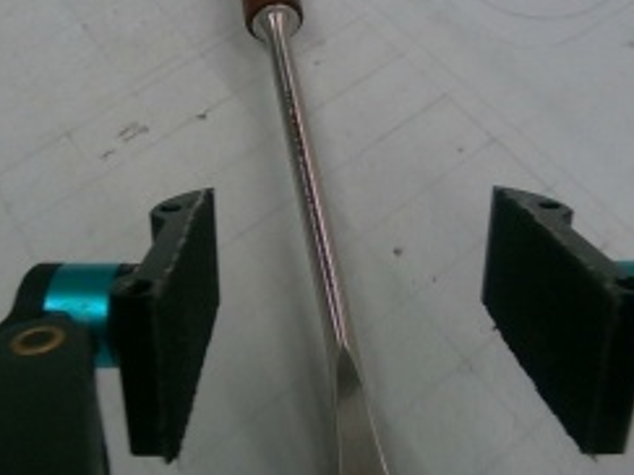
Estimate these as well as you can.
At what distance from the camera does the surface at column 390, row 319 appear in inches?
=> 5
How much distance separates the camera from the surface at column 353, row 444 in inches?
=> 5
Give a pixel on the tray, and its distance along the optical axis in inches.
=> Not visible.
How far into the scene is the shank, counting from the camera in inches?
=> 6
